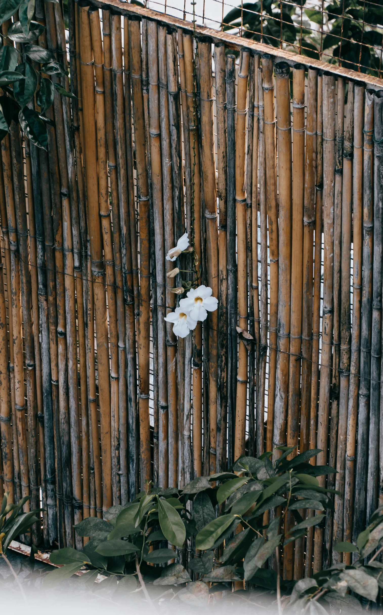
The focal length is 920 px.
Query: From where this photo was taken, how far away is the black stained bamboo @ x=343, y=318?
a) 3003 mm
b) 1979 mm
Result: b
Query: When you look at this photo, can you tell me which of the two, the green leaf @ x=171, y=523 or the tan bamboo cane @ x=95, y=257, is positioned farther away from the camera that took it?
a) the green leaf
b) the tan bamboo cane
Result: b
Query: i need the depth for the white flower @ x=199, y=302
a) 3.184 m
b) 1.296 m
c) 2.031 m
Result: c
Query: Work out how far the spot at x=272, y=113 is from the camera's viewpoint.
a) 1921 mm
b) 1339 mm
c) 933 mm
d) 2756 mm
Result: a
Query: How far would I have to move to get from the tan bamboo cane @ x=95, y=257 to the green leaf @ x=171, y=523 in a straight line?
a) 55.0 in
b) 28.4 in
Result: b
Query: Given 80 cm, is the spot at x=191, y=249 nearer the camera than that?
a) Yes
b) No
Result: b
